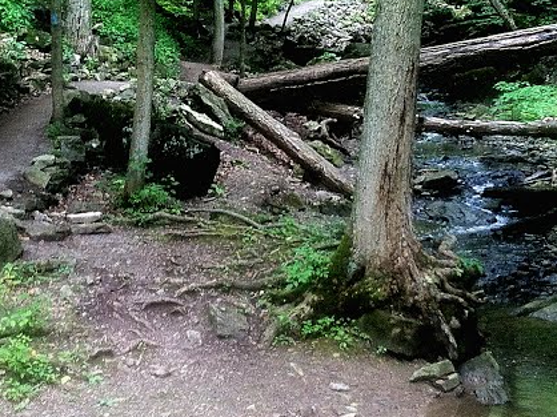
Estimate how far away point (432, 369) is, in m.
6.422
